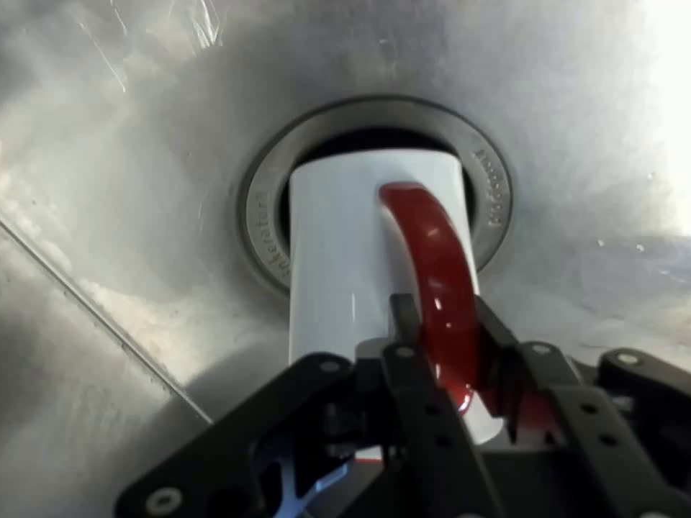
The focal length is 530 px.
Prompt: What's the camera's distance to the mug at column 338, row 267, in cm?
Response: 18.3

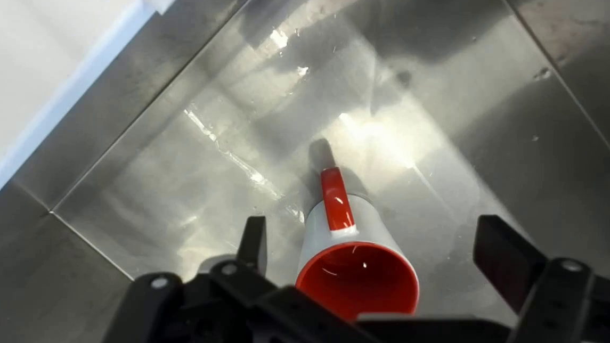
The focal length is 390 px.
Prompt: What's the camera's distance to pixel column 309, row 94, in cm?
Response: 33.4

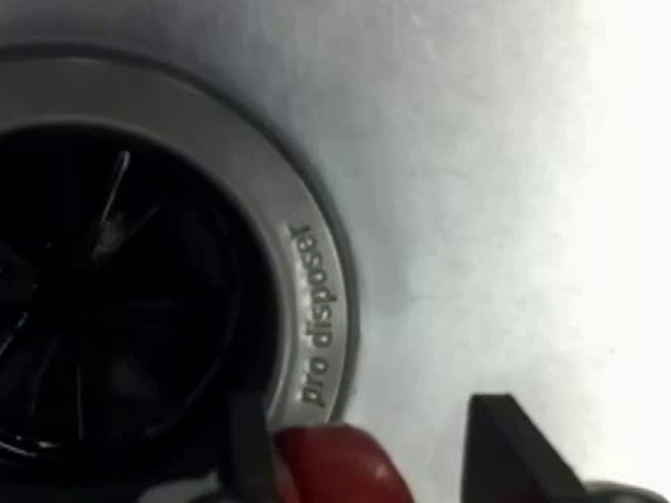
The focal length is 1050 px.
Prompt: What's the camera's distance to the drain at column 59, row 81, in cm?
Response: 18.8

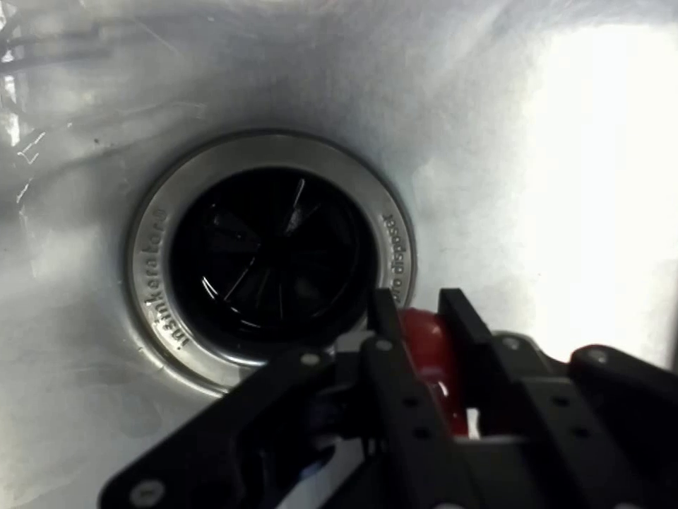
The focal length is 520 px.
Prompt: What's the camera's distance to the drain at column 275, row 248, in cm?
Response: 22.9

